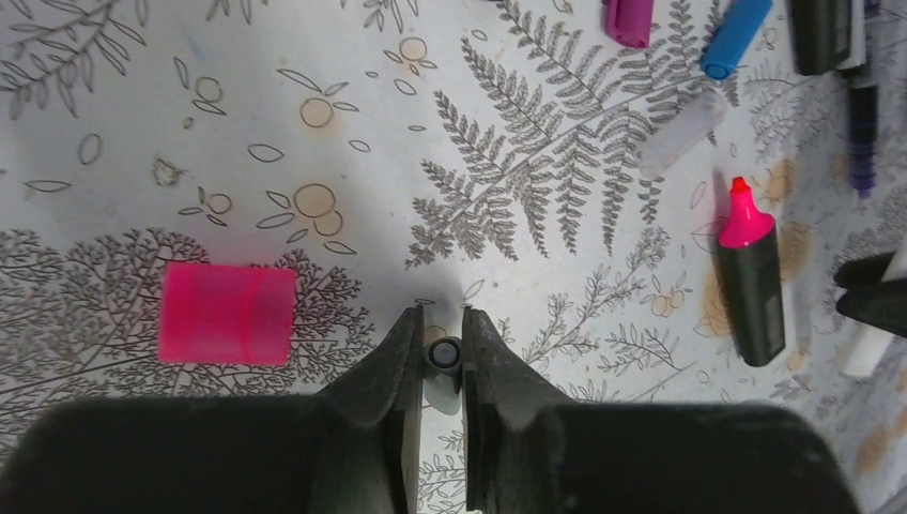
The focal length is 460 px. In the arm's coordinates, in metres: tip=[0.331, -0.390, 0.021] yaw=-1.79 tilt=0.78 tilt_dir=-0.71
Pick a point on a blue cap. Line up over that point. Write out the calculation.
Blue cap: pixel (738, 31)
Going straight down, the gripper lands at: (440, 313)
Gap right in the image ~ 0.118 m
Gap up in the image ~ 0.100 m
Image right, in the arm's axes = (cos(yaw), sin(yaw)) = (cos(-1.79), sin(-1.79)) = (-0.217, -0.976)
Image up, in the arm's axes = (-sin(yaw), cos(yaw)) = (0.976, -0.217)
Move = gap right * image right + gap up * image up = 0.118 * (-0.217, -0.976) + 0.100 * (0.976, -0.217) = (0.072, -0.137) m
Goal = tip + move = (0.331, -0.390) + (0.072, -0.137) = (0.403, -0.527) m
Distance to move = sqrt(0.072**2 + (-0.137)**2) = 0.155 m
Lined up before the move (within 0.02 m)? 0.155 >= 0.02, so no
